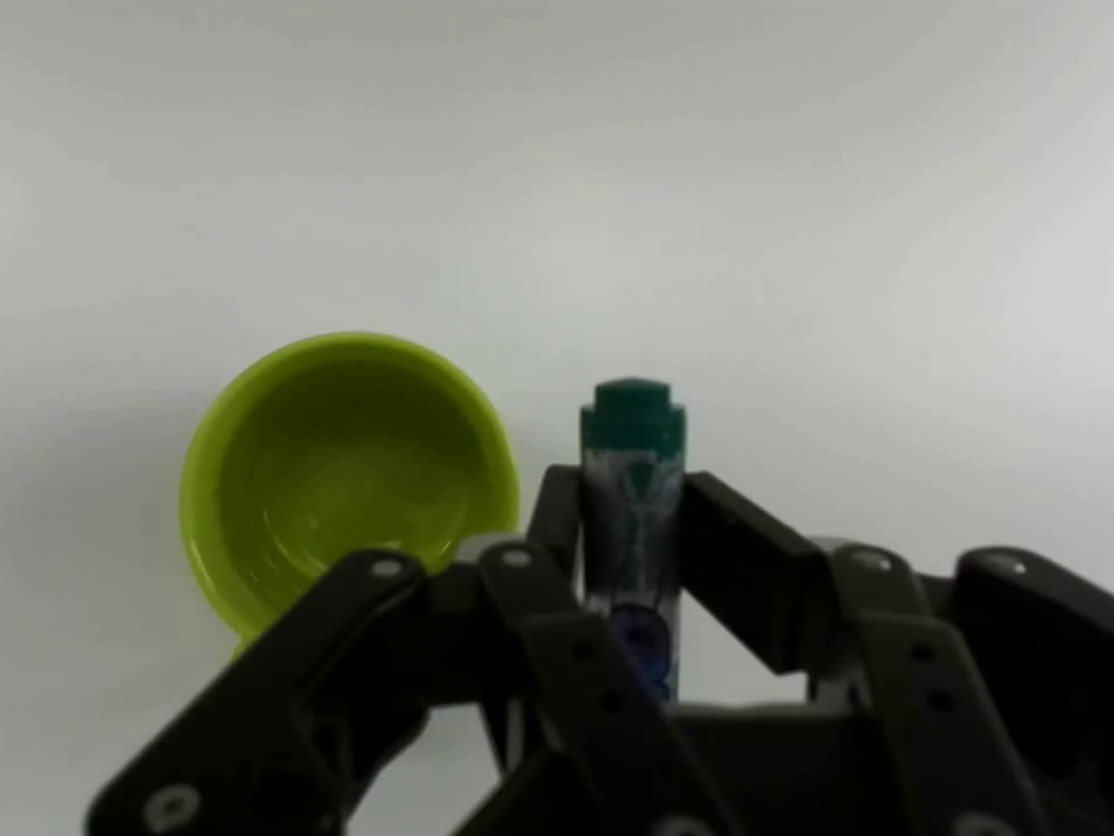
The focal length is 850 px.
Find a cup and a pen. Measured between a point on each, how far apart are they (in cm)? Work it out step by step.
Cup: pixel (347, 452), depth ≈ 30.2 cm
Pen: pixel (636, 433), depth ≈ 15.2 cm
Difference in the image plane ≈ 7.5 cm
Depth difference = 30.2 - 15.2 = 15.0 cm
Distance = √(difference in the image plane² + depth difference²) = √(7.5² + 15.0²) = 16.8 cm
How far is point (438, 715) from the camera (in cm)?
12.3
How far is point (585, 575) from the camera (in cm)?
12.4
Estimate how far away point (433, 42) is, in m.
0.318
